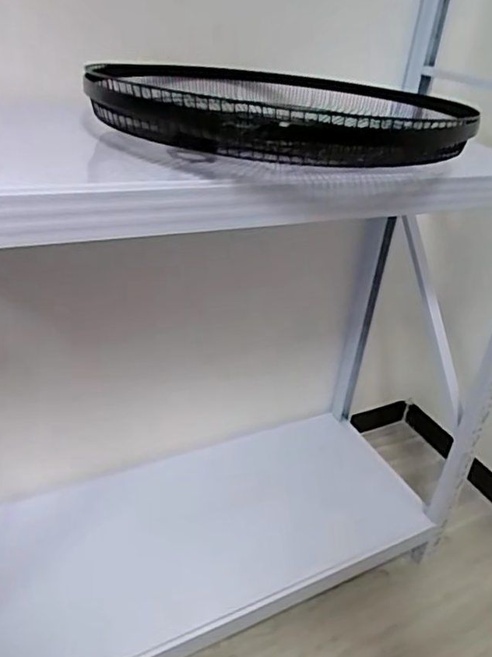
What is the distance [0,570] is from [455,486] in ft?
2.98

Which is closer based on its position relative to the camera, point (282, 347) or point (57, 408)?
point (57, 408)

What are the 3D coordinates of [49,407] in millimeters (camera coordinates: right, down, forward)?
(-384, 154, 1112)

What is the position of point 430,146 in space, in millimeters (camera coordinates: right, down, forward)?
(195, -193, 566)

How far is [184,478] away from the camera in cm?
120.8

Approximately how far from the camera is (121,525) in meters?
1.16

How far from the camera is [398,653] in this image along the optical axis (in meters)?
1.10

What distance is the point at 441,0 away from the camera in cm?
106.8

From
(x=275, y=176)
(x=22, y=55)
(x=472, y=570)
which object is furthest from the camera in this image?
(x=472, y=570)

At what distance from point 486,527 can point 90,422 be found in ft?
3.23

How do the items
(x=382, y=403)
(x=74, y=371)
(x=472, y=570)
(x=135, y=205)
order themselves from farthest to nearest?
(x=382, y=403) > (x=472, y=570) > (x=74, y=371) > (x=135, y=205)

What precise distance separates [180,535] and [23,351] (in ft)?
1.58

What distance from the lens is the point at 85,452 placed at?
1185 mm

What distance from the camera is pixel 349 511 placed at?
3.862 ft

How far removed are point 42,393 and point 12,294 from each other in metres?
0.23

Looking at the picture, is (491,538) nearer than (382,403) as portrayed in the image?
Yes

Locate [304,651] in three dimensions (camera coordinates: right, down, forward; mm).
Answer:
(114, 616, 1096)

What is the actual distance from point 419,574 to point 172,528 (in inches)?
22.07

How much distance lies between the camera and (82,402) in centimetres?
113.9

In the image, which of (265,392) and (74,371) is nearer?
(74,371)

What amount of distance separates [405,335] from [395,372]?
0.14 m

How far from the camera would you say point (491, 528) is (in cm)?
137.2

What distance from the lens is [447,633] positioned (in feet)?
3.79
